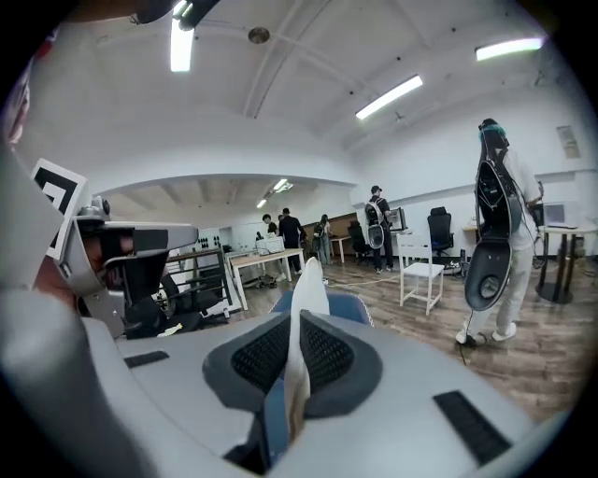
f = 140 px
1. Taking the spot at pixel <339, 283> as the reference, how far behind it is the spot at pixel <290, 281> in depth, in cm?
48 cm
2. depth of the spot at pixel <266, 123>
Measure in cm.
208 cm
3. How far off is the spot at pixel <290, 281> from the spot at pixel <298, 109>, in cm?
334 cm
